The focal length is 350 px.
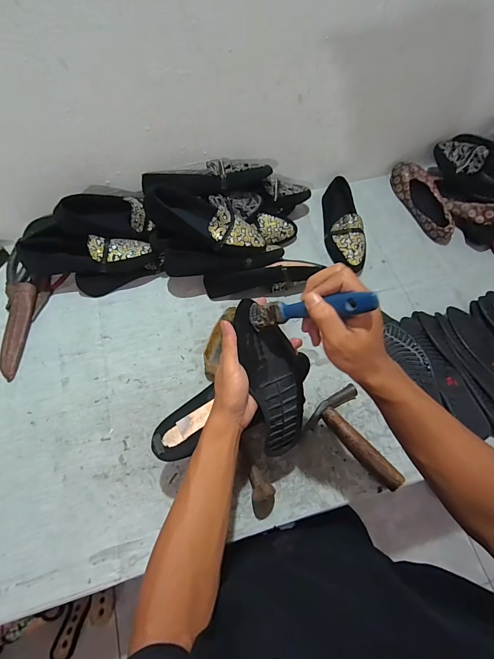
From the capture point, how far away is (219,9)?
1.668ft

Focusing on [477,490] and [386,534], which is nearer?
[477,490]

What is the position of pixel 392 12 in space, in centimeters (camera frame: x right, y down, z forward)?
(23.6, -51.4, 56.4)

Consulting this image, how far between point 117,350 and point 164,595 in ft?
1.467

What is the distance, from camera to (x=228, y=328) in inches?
16.00

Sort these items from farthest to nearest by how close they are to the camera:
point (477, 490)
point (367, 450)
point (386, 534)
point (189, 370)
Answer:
1. point (386, 534)
2. point (189, 370)
3. point (367, 450)
4. point (477, 490)

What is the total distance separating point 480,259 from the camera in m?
0.818

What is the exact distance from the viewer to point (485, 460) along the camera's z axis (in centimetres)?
33.9

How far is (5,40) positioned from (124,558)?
2.437ft

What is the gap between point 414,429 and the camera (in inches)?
14.06

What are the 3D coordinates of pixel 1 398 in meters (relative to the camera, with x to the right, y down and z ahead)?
(-0.444, 0.126, 0.629)

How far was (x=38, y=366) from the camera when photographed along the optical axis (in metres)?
0.650

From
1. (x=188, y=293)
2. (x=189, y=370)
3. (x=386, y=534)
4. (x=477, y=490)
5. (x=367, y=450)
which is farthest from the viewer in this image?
(x=386, y=534)

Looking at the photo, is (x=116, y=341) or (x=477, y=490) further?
(x=116, y=341)

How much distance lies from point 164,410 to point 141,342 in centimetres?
14.7

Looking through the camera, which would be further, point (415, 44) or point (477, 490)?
point (415, 44)

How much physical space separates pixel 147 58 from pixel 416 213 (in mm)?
637

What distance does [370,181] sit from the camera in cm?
85.9

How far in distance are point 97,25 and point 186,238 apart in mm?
318

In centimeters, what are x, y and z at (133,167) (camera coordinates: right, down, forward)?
(-21.9, -31.4, 67.4)

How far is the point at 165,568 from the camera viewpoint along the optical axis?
329 mm

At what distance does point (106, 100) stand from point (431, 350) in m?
0.711

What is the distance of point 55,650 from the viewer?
98.0 centimetres
